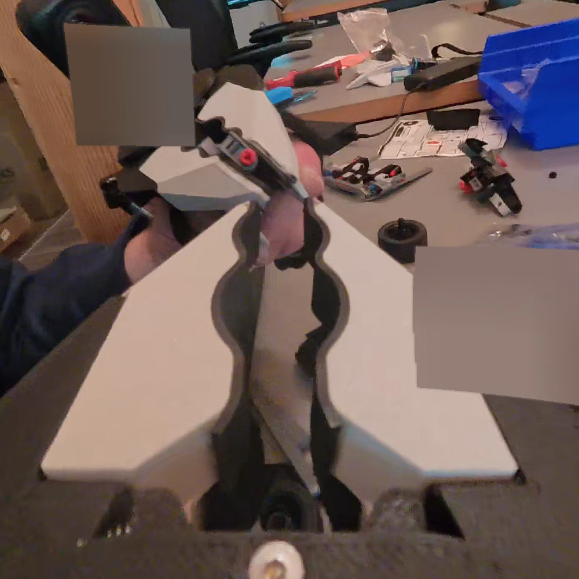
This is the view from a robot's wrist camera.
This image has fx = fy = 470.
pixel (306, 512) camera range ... 9.5 inches
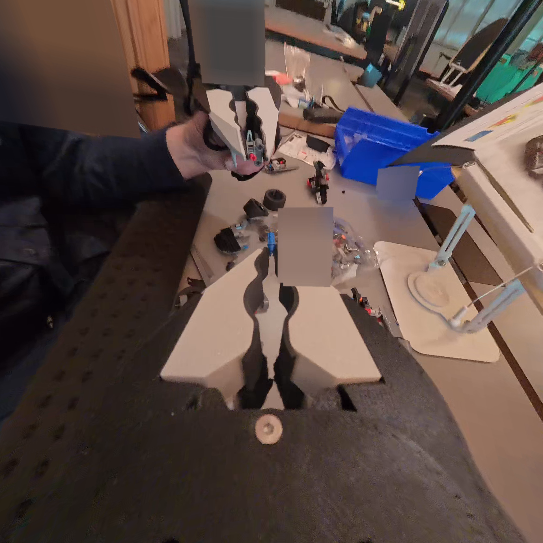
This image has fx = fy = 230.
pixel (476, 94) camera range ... 85.0 inches
